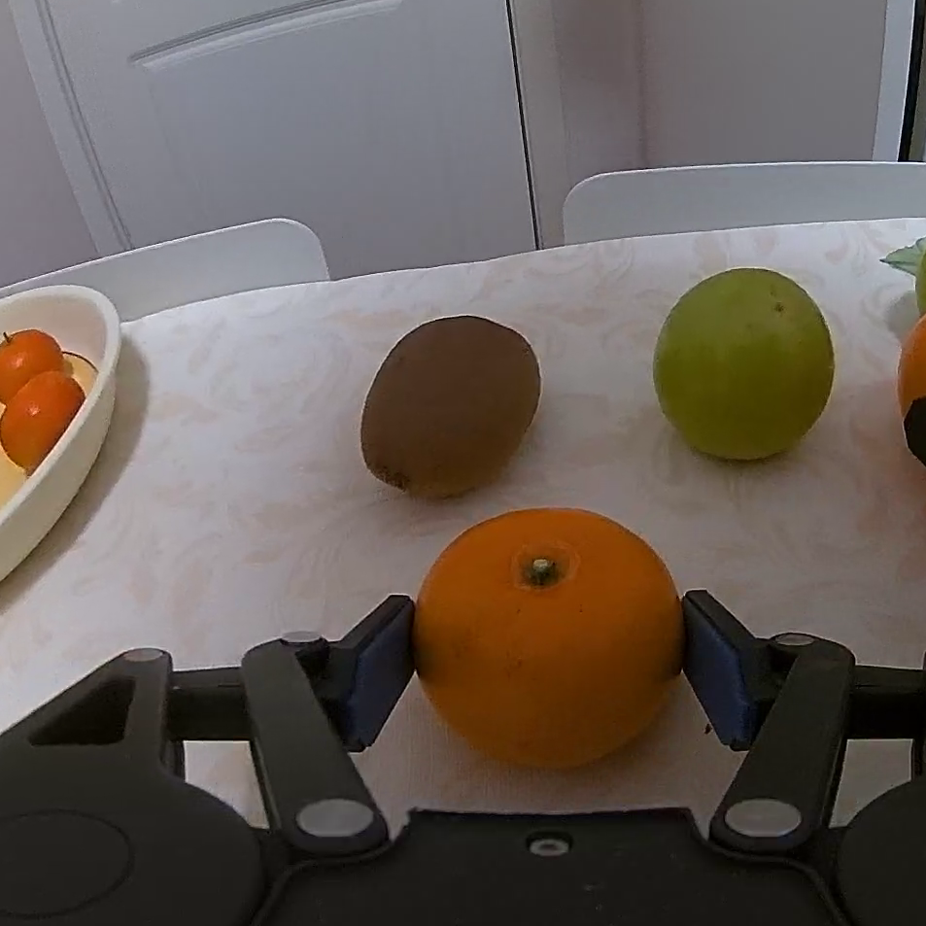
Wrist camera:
90 mm of clearance, enough for the orange @ 548,637? True or false?
true
What's the depth of the orange @ 548,637 in this frame (mm)?
123 mm
